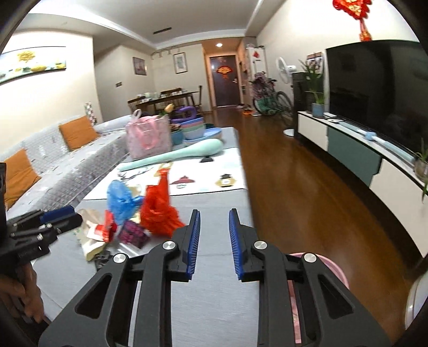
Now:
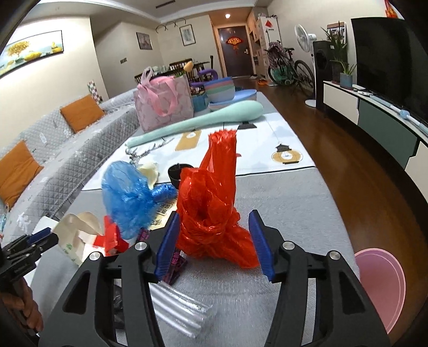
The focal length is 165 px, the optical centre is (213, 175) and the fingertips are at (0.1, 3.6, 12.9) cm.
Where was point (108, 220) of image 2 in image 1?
[108, 211]
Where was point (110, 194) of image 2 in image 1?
[110, 197]
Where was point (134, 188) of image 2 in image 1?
[124, 196]
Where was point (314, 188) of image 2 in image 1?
[236, 202]
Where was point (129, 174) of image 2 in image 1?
[122, 188]
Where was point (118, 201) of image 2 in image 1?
[114, 201]
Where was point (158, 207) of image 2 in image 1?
[136, 208]
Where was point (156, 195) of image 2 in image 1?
[135, 201]
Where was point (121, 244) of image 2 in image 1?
[114, 227]
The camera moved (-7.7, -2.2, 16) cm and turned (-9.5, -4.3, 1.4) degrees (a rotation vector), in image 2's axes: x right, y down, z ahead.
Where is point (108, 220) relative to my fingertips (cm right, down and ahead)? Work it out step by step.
Match in image 1: (108, 211)
Lens distortion: too large to triangulate
Depth ≈ 16.8 cm
Right of the camera ≈ -13.1 cm
Down from the camera ≈ 5.6 cm
From the fingertips = (right, down, depth) - fingertips = (-13.1, 5.6, 16.8) - (0.1, 3.6, 12.9) = (-13.2, 2.0, 3.9) cm
Would closing now pinch that exact spot? no
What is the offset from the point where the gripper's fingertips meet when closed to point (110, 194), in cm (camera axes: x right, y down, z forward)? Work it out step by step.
Match in image 1: (110, 197)
Lens distortion: too large to triangulate
Depth ≈ 17.1 cm
Right of the camera ≈ -12.6 cm
Down from the camera ≈ 2.3 cm
From the fingertips = (right, down, depth) - fingertips = (-12.6, 2.3, 17.1) - (0.1, 3.6, 12.9) = (-12.7, -1.3, 4.2) cm
Would closing now pinch that exact spot? no
